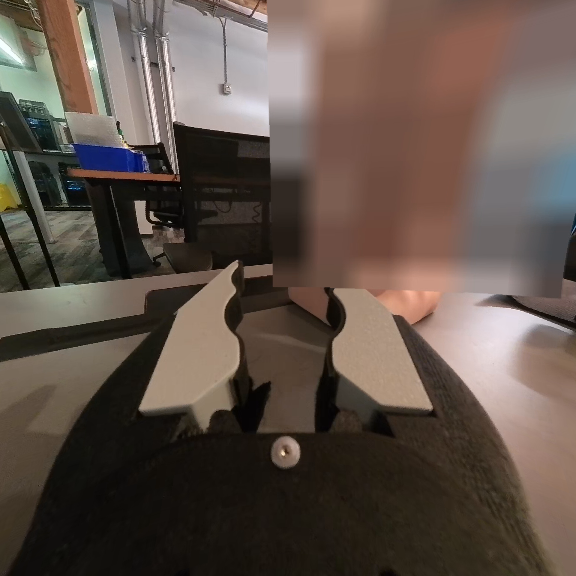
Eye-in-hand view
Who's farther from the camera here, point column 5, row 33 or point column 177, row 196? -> Of point column 5, row 33 and point column 177, row 196, the more remote from the camera is point column 5, row 33.
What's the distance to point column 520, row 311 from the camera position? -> The camera's distance to point column 520, row 311 comes out to 37.0 centimeters.
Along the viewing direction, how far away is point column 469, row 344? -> The depth of point column 469, row 344 is 28.3 centimeters.
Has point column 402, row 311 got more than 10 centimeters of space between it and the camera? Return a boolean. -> True
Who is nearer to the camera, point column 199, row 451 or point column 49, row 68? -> From the camera's viewpoint, the closer of point column 199, row 451 and point column 49, row 68 is point column 199, row 451.
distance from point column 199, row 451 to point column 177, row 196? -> Straight-line distance, point column 199, row 451 to point column 177, row 196: 158.6 centimeters.
